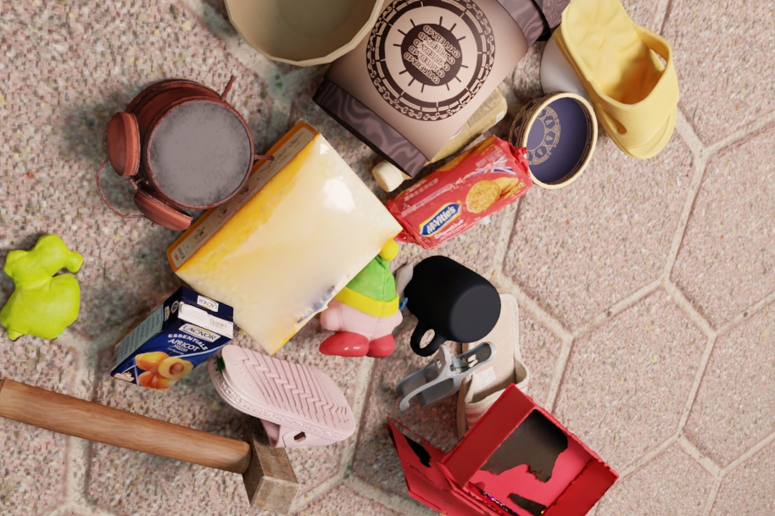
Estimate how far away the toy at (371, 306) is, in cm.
88.8
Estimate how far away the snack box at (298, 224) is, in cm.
79.4
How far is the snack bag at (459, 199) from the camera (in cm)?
87.0
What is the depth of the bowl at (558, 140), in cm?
93.6
